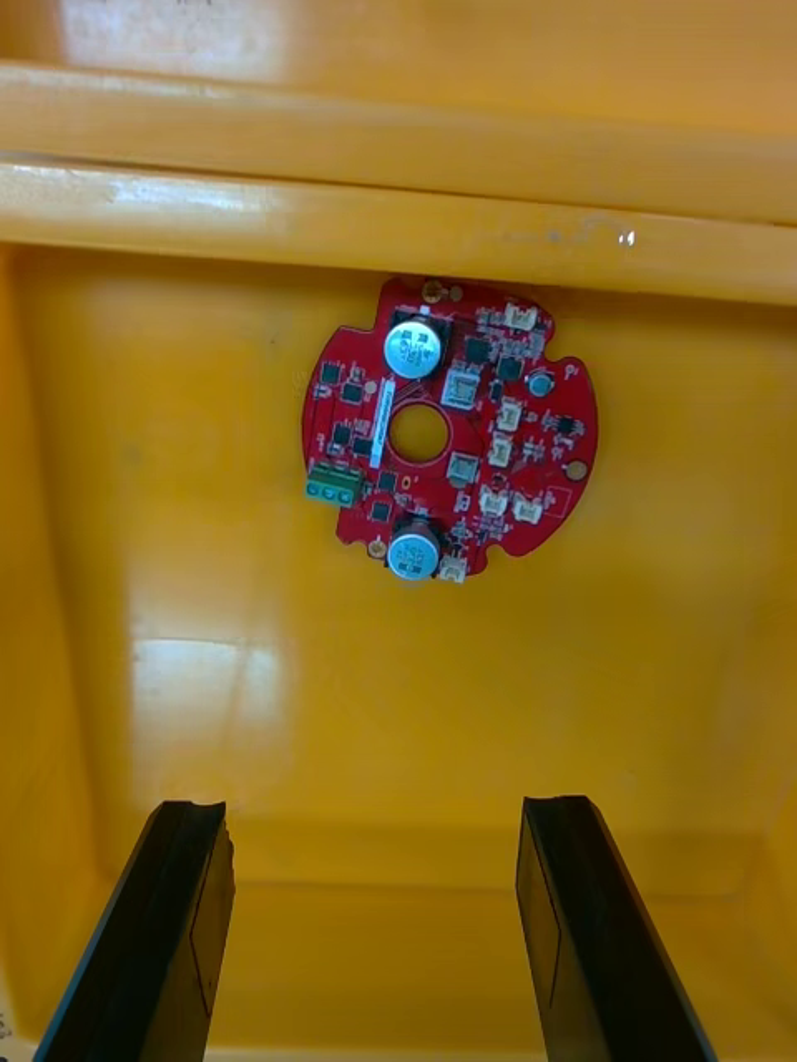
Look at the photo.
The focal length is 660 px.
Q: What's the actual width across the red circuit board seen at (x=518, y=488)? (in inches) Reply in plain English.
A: About 3.5 in across.
